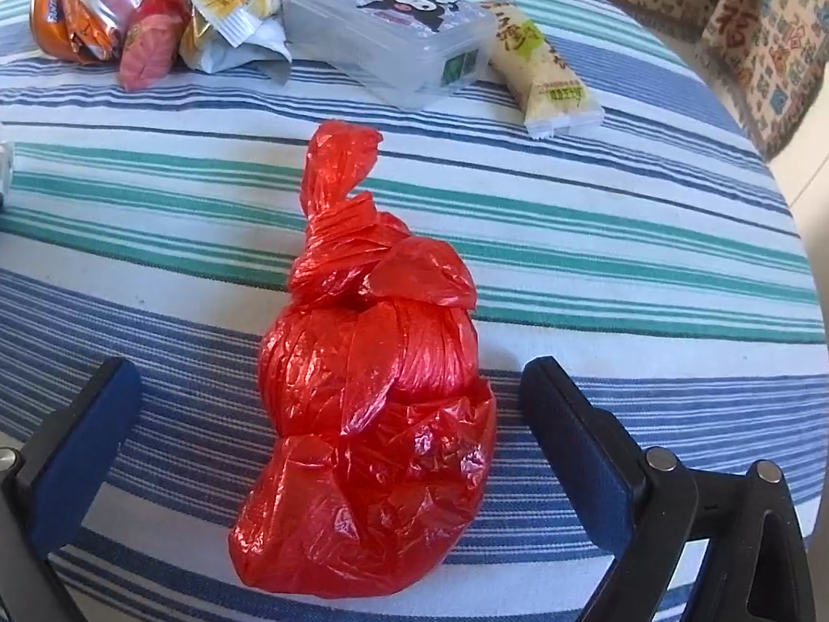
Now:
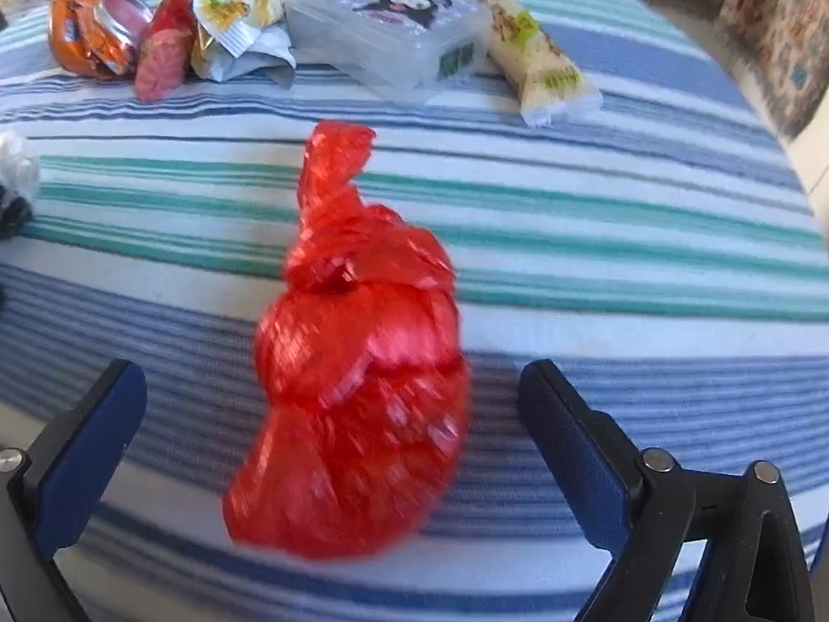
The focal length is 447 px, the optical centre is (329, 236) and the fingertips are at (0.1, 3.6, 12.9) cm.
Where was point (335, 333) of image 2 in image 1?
[355, 355]
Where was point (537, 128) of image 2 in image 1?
[539, 140]
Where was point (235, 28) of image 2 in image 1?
[236, 16]
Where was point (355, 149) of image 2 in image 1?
[362, 153]
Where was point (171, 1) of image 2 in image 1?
out of view
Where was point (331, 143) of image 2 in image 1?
[340, 145]
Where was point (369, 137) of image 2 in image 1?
[376, 141]
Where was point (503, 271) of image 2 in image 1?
[510, 287]
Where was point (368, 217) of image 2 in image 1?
[382, 226]
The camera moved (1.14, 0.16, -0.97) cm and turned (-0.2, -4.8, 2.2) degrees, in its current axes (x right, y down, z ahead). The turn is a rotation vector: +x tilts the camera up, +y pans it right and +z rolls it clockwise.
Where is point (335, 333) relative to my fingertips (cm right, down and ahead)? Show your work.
Match in image 1: (355, 355)
Lens distortion: small
With the camera's turn undone = (355, 355) rotated by (0.2, 4.8, -2.2) degrees = (397, 353)
Disparity in x = 397 − 335 = 62 px
Pixels from centre = 397 − 329 = 68 px
Depth = (focal length × move right − pixels from centre × move ahead) / disparity = (447 × 1.14 − 68 × (-0.97)) / 62 = (509.58 − (-65.96)) / 62 = 575.54 / 62 = 9.3 cm
Right of the camera = (x − centre x) × depth / focal length = (335 − 329) × 9.3 / 447 = 0.1 cm
Down from the camera = (y − centre y) × depth / focal length = (333 − 236) × 9.3 / 447 = 2.0 cm
Offset = (right, down, depth) − fingertips = (0.1, 2.0, 9.3) − (0.1, 3.6, 12.9) = (0.0, -1.6, -3.6) cm
Between the fingers? no
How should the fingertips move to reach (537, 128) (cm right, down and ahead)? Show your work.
Match in image 1: (539, 140)
Lens distortion: significant, but it mostly cancels in the depth
With the camera's turn undone = (539, 140) rotated by (0.2, 4.8, -2.2) degrees = (583, 125)
Disparity in x = 583 − 537 = 46 px
Pixels from centre = 583 − 329 = 254 px
Depth = (focal length × move right − pixels from centre × move ahead) / disparity = (447 × 1.14 − 254 × (-0.97)) / 46 = (509.58 − (-246.38)) / 46 = 755.96 / 46 = 16.4 cm
Right of the camera ≈ 8.4 cm
Down from the camera ≈ -4.4 cm
Offset = (right, down, depth) − fingertips = (8.4, -4.4, 16.4) − (0.1, 3.6, 12.9) = (8.3, -8.0, 3.5) cm
Between the fingers? no
